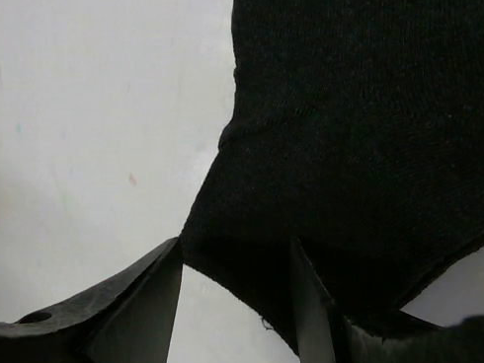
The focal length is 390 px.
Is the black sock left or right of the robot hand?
right
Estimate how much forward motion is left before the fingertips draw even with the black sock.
0.9 centimeters
